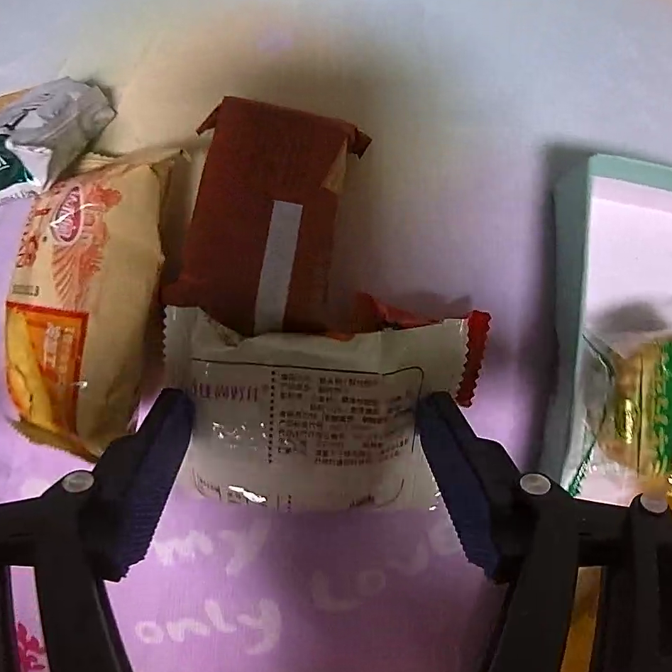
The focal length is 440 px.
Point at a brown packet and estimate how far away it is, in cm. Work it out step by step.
Location: (270, 221)
Edge pixels: (194, 206), (335, 237)
Size in pixels = sqrt((335 - 194)^2 + (237 - 206)^2) = 144 px
Real size ≈ 4.0 cm
Depth = focal length * real size / size in pixels = 440 * 4.0 / 144 = 12.2 cm
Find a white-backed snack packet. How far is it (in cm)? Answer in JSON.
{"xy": [306, 419], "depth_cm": 11.2}
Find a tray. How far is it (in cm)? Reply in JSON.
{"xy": [575, 277], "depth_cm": 11.3}
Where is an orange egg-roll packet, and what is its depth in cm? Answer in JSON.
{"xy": [72, 306], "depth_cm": 10.7}
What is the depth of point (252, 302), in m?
0.116
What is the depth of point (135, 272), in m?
0.115
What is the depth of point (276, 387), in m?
0.111
